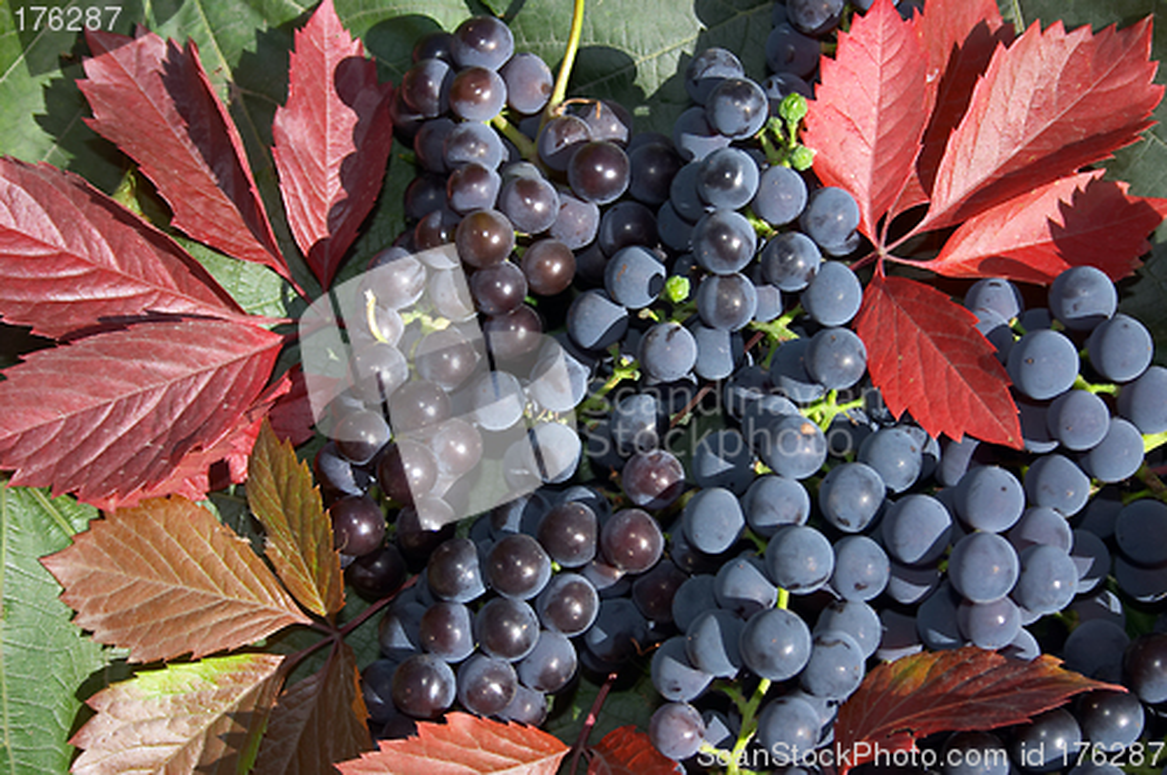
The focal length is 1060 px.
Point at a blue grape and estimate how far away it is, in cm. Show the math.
Location: (916, 531)
Edges: (888, 552), (944, 507)
Span in pixels = sqrt((944 - 888)^2 + (552 - 507)^2) = 72 px
Real span: about 1.4 cm
Distance from the camera = focal length * real span / span in pixels = 1060 * 1.4 / 72 = 20.6 cm
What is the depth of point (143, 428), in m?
0.237
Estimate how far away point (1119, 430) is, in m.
0.213
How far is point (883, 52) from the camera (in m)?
0.230
